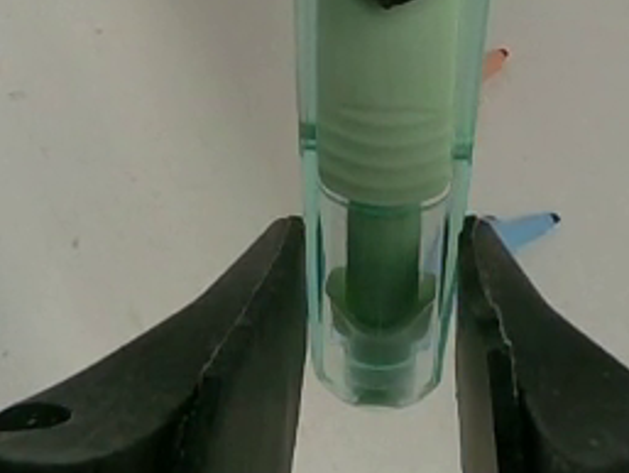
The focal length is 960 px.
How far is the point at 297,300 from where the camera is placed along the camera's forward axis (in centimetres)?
13.4

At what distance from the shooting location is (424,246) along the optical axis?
139 mm

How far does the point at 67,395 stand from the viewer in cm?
8.4

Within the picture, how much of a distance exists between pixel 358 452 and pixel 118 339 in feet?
0.346

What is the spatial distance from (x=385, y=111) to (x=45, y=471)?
0.090 m

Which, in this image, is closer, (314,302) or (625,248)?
(314,302)

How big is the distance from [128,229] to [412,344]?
27.0 cm

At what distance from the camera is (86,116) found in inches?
16.07

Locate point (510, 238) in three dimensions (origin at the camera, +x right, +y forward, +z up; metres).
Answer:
(0.090, 0.437, -0.001)

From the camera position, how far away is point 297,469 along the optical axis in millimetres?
391

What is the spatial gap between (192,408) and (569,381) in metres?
0.033

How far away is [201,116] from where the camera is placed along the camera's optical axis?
0.422 metres

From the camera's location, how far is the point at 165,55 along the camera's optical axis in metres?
0.426

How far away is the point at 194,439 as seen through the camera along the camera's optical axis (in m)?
0.075

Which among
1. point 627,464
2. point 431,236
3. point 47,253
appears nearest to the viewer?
point 627,464

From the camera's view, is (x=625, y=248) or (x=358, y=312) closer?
(x=358, y=312)

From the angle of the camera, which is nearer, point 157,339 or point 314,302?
point 157,339

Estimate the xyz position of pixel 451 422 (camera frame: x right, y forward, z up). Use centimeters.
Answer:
(5.9, 41.3, -7.8)

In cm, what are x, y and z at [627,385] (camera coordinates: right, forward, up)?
(2.8, 8.5, -1.3)

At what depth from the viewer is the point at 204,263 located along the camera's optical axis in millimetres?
404

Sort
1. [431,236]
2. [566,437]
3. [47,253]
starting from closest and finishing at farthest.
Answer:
[566,437] < [431,236] < [47,253]

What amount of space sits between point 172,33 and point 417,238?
315 mm

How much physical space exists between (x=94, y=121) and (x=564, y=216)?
22.1 cm
